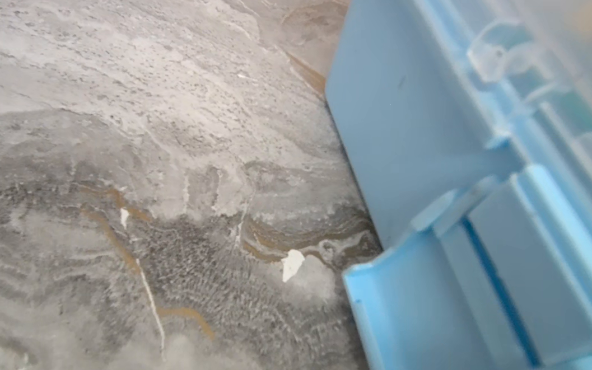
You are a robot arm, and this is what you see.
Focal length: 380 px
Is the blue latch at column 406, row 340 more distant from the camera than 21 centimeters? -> no
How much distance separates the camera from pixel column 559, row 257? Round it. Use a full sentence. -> Pixel column 559, row 257 lies at roughly 7 centimeters from the camera.
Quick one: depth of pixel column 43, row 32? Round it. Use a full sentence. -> Pixel column 43, row 32 is at a depth of 17 centimeters.
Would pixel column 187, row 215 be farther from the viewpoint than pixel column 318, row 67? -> no
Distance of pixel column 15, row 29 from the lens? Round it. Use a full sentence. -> The camera is separated from pixel column 15, row 29 by 17 centimeters.
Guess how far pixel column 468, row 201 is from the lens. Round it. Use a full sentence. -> Measured from the camera, pixel column 468, row 201 is 9 centimeters away.
